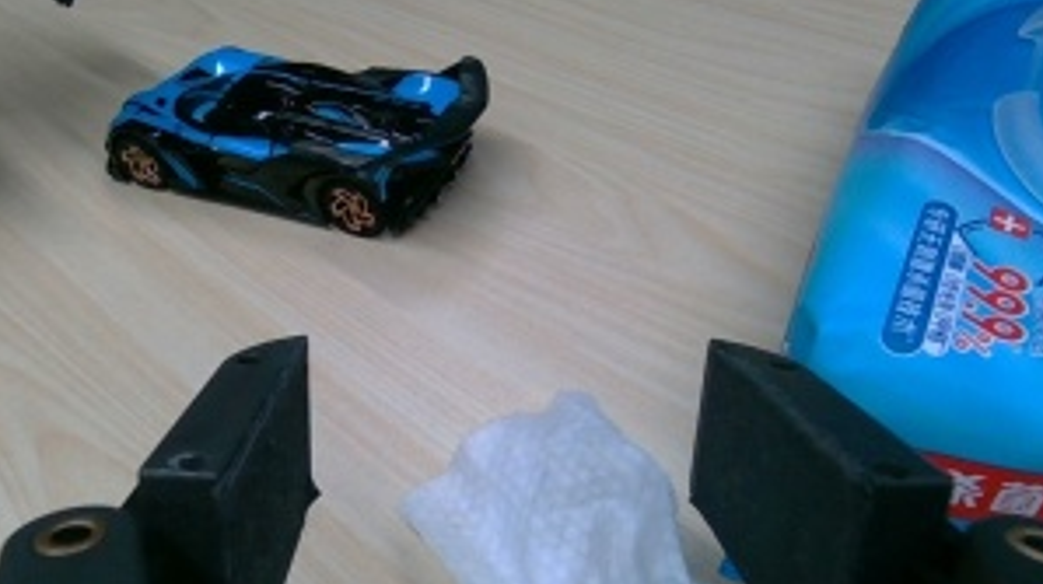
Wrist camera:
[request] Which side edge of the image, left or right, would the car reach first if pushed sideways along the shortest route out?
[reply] Left
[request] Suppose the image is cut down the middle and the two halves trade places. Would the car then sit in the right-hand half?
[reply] Yes
